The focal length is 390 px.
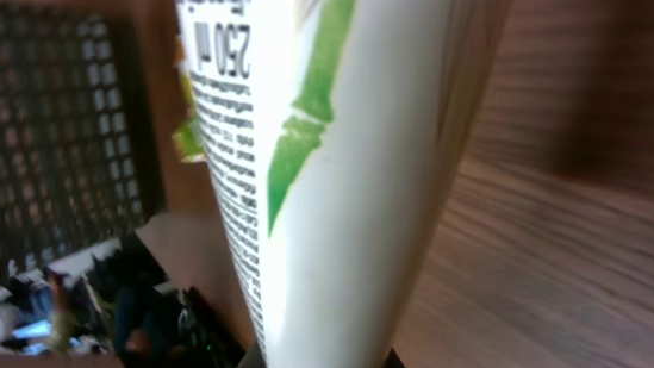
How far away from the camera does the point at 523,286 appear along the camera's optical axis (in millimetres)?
202

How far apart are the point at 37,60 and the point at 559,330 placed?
0.630 m

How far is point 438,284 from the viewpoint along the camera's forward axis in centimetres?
24.6

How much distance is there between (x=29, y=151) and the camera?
517 millimetres

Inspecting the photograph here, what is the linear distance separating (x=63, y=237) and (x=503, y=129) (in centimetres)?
63.7

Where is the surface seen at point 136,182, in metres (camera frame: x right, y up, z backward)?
(-0.323, 0.002, -0.648)

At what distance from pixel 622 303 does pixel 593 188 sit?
5.2 centimetres

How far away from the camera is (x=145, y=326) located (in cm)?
52.4

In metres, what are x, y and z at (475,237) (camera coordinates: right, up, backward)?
(0.084, -0.030, -0.218)

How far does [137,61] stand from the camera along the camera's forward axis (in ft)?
1.962

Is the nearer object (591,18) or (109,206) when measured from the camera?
(591,18)

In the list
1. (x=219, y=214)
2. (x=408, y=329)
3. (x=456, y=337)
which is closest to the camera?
(x=456, y=337)

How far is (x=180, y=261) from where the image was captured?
69.1cm

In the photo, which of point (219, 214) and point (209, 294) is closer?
point (219, 214)

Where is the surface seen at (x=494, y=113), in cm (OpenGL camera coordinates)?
(8.4, 3.5, -19.4)

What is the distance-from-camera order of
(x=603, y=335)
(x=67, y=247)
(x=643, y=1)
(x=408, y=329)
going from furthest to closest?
(x=67, y=247), (x=408, y=329), (x=603, y=335), (x=643, y=1)

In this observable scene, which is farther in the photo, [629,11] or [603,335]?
[603,335]

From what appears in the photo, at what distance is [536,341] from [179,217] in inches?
22.20

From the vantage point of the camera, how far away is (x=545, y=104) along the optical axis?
17.5 centimetres

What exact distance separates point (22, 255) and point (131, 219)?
160 mm

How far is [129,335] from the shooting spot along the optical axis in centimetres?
50.7

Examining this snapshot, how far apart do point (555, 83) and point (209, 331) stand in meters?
0.541

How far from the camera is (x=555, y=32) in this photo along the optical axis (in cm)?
16.6
